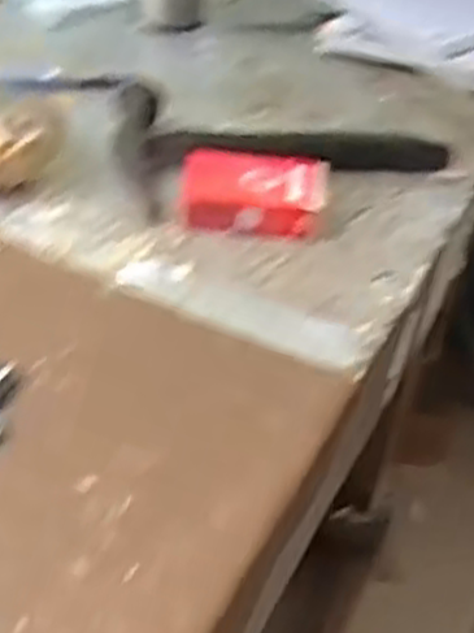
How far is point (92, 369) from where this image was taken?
49.5 cm

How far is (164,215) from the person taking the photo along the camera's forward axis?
62.8 centimetres

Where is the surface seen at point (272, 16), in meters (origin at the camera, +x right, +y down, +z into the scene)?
(0.032, -0.274, 0.893)

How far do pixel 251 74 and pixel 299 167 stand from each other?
19.1 cm

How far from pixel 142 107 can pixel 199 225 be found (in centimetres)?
11.8

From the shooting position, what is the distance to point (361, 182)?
2.213ft

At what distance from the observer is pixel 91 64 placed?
813 mm

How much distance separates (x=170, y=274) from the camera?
0.571 metres

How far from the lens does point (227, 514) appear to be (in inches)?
17.30

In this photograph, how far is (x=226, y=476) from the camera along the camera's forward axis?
1.489 ft

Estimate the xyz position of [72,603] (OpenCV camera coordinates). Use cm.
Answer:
(-6.7, 11.6, 39.7)

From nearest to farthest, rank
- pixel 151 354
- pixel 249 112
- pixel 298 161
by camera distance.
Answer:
pixel 151 354 → pixel 298 161 → pixel 249 112

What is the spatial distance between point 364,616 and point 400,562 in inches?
3.42

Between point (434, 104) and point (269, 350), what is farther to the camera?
point (434, 104)

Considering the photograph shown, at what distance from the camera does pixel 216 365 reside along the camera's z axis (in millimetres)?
503

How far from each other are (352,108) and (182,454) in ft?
1.275

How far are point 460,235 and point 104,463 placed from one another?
1.037 ft

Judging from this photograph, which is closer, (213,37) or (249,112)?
(249,112)

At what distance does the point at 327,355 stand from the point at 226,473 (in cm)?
10.5

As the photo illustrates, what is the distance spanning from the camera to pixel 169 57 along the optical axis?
2.641ft

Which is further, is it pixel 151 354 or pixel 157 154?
pixel 157 154

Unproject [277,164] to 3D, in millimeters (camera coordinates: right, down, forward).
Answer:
(26, -99, 636)

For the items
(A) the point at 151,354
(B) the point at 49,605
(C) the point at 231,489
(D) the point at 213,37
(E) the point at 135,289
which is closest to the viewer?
(B) the point at 49,605
